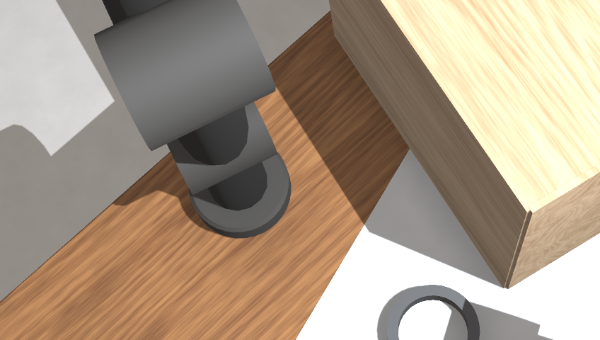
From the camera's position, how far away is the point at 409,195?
54.90 inches

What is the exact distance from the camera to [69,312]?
1.39m

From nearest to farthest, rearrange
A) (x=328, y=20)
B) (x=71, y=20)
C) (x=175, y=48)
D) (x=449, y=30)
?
(x=175, y=48) → (x=449, y=30) → (x=328, y=20) → (x=71, y=20)

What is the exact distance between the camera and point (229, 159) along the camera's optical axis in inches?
46.63

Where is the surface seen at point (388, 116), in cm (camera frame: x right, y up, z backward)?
(10.3, 6.2, -142.4)

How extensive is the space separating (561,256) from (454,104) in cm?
33.3

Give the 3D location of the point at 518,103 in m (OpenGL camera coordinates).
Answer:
(0.196, 0.060, -1.093)

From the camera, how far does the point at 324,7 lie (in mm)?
2156

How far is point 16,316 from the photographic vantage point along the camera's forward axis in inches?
54.86

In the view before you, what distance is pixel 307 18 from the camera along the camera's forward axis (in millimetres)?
2153

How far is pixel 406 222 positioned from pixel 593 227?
0.686ft

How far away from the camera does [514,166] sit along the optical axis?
3.528ft

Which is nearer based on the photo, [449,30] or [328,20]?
[449,30]

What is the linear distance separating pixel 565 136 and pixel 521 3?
0.440 feet

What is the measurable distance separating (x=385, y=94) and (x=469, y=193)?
0.18 m

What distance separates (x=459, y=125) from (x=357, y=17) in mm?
217

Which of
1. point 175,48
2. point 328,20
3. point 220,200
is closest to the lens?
point 175,48

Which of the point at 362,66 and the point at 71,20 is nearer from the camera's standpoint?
the point at 362,66

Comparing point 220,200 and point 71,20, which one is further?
point 71,20

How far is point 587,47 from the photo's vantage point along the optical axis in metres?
1.10

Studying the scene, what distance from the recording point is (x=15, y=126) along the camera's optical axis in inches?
84.23

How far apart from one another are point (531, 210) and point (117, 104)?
1202 mm

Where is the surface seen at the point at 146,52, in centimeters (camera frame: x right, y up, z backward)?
(-9.9, 7.6, -79.1)
